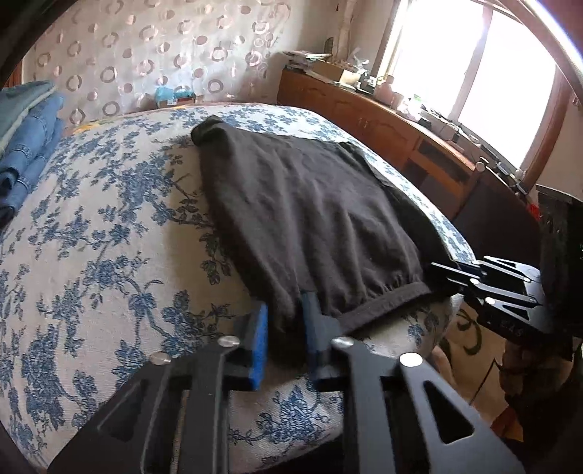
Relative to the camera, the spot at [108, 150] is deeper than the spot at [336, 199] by 1.2 inches.
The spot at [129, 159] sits 7.6 inches from the camera.
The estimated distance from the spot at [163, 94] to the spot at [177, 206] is 68.8 inches.
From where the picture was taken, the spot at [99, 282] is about 4.2 inches away.
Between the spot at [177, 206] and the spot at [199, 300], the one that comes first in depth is the spot at [199, 300].
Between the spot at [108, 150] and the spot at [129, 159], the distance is 2.3 inches.
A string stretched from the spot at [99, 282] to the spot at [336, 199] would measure 7.0 inches.
